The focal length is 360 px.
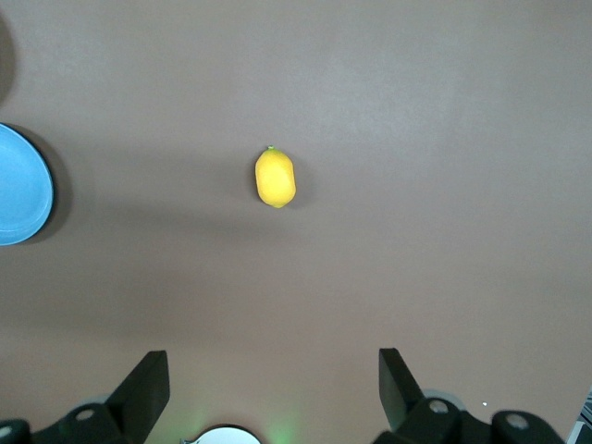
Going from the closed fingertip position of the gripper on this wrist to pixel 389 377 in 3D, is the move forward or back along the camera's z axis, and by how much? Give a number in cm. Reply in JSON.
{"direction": "back", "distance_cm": 3.4}

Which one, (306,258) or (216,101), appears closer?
(216,101)

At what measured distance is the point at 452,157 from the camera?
559mm

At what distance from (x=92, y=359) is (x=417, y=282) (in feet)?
1.969

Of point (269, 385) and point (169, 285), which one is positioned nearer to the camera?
point (169, 285)

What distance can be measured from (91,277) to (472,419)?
65.0cm

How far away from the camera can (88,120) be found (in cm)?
54.8

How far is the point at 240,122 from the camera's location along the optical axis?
54.8cm

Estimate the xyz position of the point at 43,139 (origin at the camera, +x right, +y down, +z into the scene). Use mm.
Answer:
(-400, -132, 555)

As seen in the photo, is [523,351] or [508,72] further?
[523,351]

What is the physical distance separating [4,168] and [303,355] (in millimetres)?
582

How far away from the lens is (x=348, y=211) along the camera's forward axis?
581 millimetres

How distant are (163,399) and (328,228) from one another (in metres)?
0.461

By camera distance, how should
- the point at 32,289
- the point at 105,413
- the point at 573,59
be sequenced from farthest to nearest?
1. the point at 32,289
2. the point at 573,59
3. the point at 105,413

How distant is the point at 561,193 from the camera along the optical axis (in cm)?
57.3

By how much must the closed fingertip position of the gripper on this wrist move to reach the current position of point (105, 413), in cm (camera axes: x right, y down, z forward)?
(-4.6, -0.4, -5.9)

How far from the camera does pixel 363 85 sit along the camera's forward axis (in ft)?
1.752

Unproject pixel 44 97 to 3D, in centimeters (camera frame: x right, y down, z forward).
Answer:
(-38.6, -19.2, 54.0)

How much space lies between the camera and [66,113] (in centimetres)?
54.5

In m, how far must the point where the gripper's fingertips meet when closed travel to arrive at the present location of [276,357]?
0.518

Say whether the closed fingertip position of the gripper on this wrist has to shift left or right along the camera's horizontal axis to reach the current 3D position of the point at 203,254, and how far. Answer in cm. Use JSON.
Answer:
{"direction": "left", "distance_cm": 14.7}

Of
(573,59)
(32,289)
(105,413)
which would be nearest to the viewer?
(105,413)

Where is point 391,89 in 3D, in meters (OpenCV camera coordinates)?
(0.140, -0.201, 0.535)

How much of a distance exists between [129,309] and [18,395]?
0.292m

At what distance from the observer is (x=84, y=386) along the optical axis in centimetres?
66.5

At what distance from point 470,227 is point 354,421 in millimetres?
423

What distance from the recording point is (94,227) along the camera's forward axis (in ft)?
1.934
